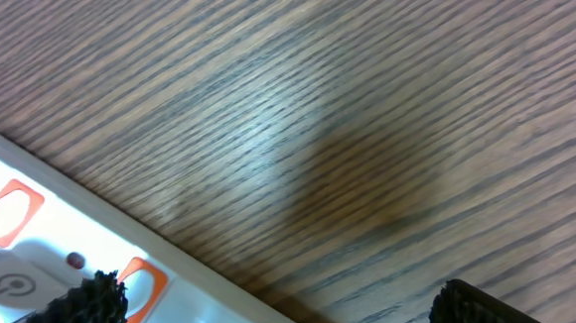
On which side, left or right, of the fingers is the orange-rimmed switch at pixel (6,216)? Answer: It's left for the orange-rimmed switch at pixel (6,216).
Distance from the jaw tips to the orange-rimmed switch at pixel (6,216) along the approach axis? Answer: 0.025 m.
